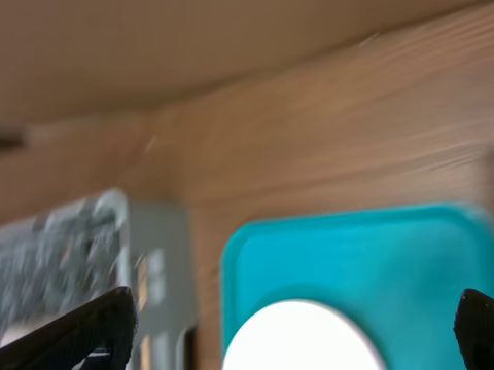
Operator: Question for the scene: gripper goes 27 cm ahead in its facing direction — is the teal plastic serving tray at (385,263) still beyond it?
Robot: no
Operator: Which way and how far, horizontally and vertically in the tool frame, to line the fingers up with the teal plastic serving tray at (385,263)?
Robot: You'd move 9.3 cm right and 14.8 cm down.
